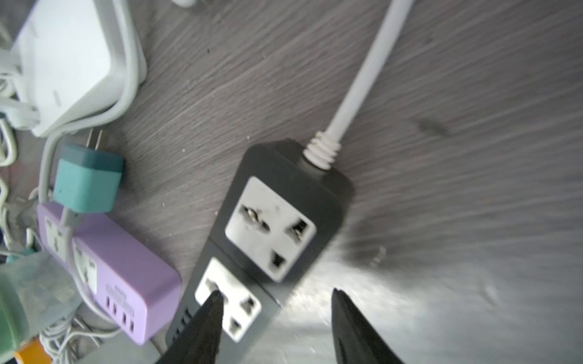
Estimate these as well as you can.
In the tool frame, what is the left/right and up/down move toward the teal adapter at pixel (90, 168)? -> left 14.2 centimeters; up 3.0 centimeters
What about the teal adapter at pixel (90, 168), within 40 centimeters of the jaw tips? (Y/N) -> Y
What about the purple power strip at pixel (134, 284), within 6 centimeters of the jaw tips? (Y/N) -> N
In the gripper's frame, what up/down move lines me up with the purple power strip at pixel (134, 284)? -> down 4.5 centimeters
